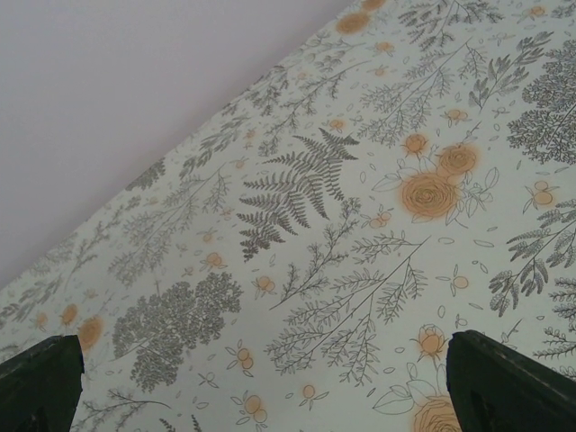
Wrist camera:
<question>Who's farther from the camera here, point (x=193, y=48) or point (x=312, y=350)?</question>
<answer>point (x=193, y=48)</answer>
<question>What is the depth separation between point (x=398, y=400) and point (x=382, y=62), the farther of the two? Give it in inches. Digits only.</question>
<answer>6.6</answer>
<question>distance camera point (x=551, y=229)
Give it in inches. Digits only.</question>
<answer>11.3</answer>
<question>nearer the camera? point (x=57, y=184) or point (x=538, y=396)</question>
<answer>point (x=538, y=396)</answer>
